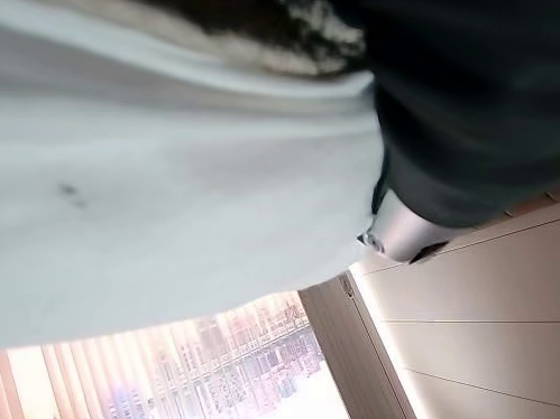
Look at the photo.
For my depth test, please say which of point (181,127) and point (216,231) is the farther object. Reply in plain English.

I'd go with point (216,231).

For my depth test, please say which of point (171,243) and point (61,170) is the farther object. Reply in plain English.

I'd go with point (171,243).

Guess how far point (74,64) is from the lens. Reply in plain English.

Maybe 3.4 inches.

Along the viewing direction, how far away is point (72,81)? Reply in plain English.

Point (72,81) sits about 3.4 inches away.

